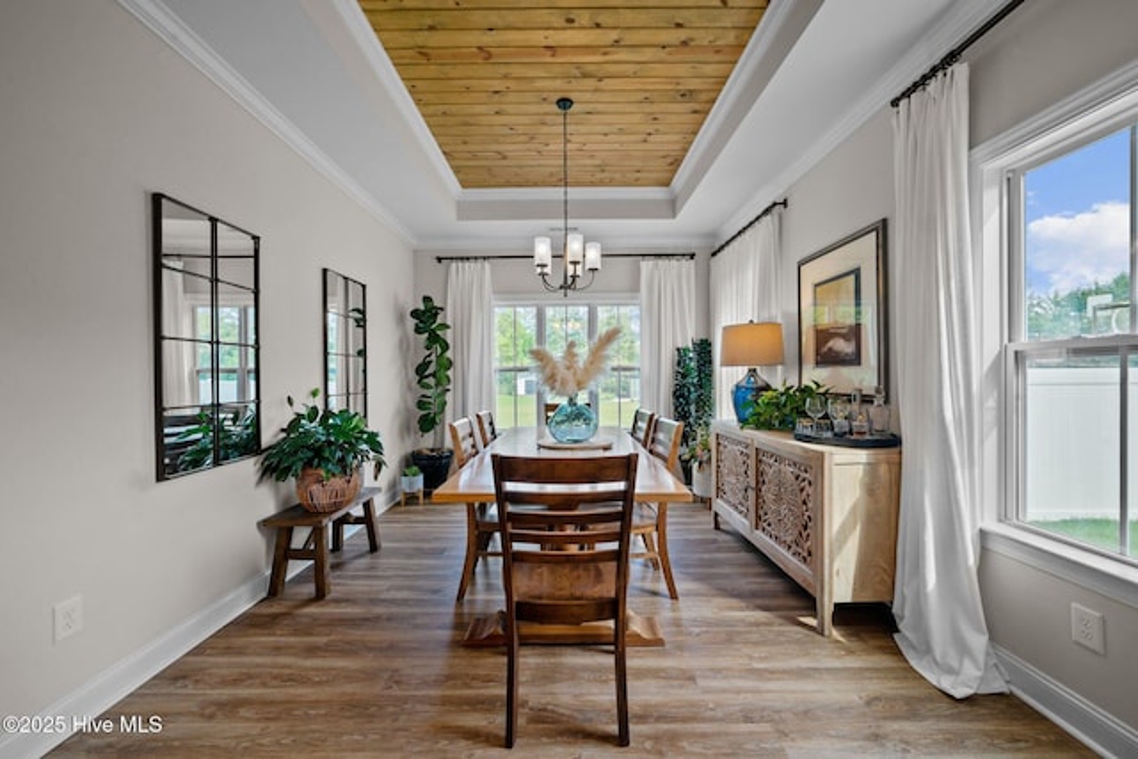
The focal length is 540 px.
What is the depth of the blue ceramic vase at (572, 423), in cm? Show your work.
Opposite edges: (547, 423), (597, 423)
Actual span ≈ 27.8 cm
Span in pixels = 597 − 547 = 50 px
Depth = focal length × actual span / span in pixels = 540 × 27.8 / 50 = 300.2 cm
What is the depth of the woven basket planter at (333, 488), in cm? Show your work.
Opposite edges: (295, 485), (362, 485)
Actual span ≈ 36.6 cm
Span in pixels = 362 − 295 = 67 px
Depth = focal length × actual span / span in pixels = 540 × 36.6 / 67 = 295.0 cm
